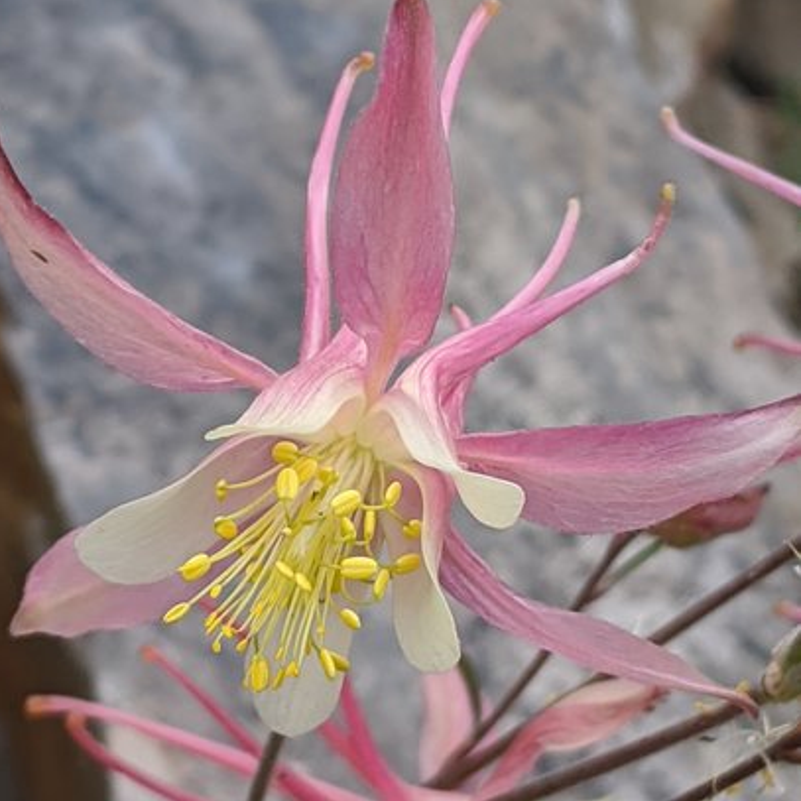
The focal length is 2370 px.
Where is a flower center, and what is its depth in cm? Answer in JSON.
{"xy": [298, 557], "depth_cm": 18.5}
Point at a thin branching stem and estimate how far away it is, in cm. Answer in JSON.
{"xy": [524, 679], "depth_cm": 20.9}
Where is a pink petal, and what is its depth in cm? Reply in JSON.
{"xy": [394, 197], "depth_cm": 17.5}
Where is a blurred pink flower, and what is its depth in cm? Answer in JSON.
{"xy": [382, 780], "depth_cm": 21.1}
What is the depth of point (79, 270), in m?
0.178
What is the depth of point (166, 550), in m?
0.181
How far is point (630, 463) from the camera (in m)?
0.171
